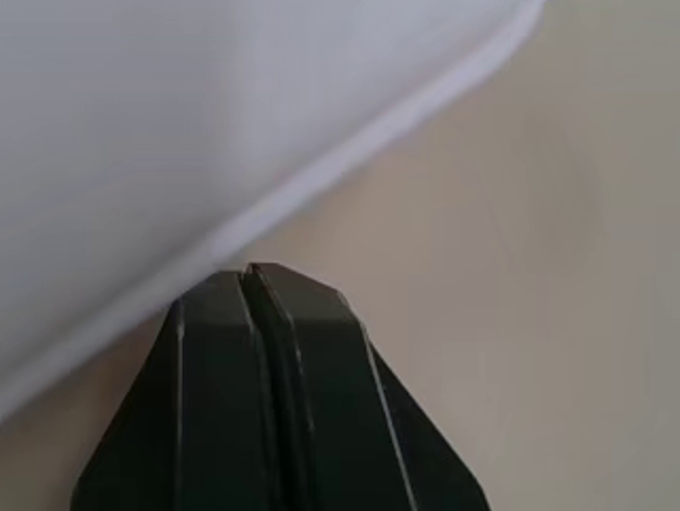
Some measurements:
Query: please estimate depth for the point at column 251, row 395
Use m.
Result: ~0.066m
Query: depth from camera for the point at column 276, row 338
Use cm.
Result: ~7.2cm
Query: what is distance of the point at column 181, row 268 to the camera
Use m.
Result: ~0.085m
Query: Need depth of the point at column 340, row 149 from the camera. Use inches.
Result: ~3.7in
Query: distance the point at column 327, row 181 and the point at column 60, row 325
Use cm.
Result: ~3.3cm
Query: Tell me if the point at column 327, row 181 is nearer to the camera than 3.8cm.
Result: no
